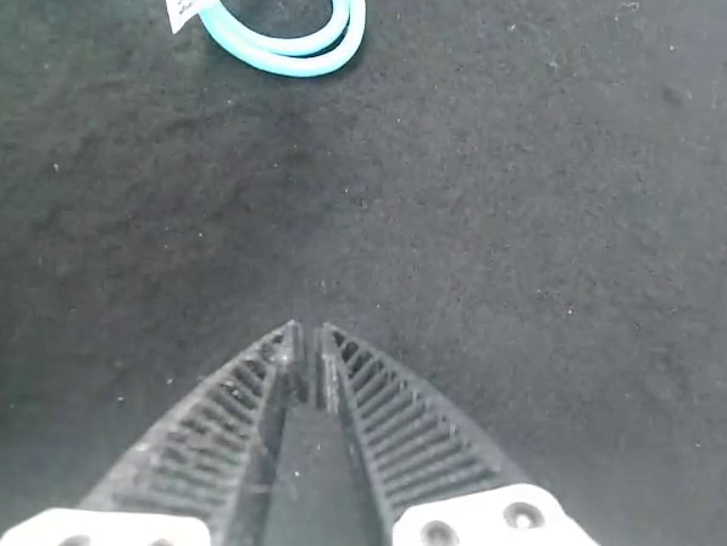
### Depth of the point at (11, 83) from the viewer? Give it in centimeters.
About 18.9 centimeters.

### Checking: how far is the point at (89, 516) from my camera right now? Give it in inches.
Around 3.0 inches.

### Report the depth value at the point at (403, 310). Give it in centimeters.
Approximately 19.4 centimeters.

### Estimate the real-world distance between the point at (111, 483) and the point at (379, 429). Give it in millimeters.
Best guess: 46 millimeters.

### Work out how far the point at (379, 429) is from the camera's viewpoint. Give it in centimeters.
The camera is 10.3 centimeters from the point at (379, 429).

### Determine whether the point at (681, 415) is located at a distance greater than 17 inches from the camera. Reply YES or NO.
NO

